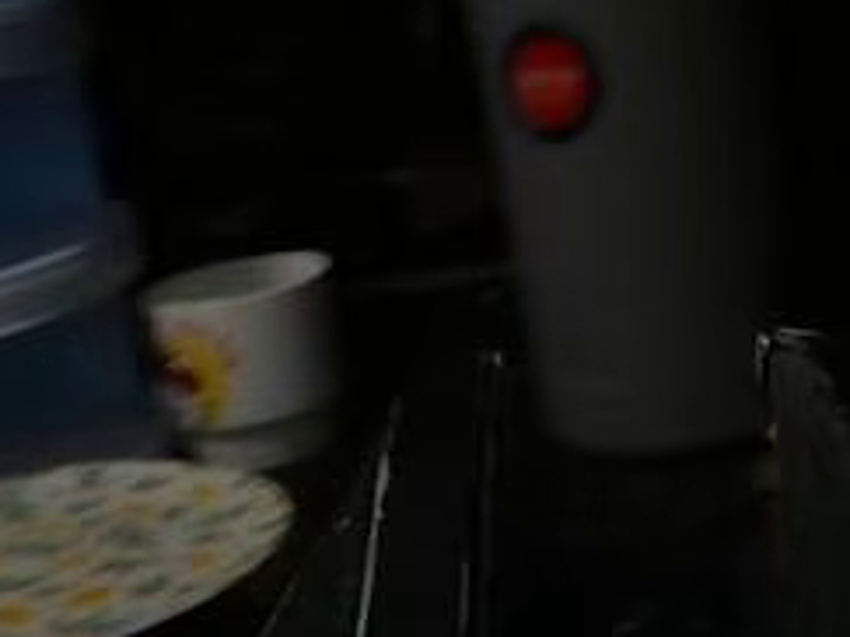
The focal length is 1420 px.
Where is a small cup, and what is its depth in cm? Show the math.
Position in the image: (243, 355)
Endpoints: (167, 370), (338, 354)
Span in the image = √((338 − 167)² + (370 − 354)²) = 172 px
Real span ≈ 7.5 cm
Depth = focal length × real span ÷ span in the image = 1420 × 7.5 ÷ 172 = 61.9 cm
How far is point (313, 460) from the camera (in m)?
0.63
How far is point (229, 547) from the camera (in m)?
0.47
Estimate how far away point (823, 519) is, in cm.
9.1
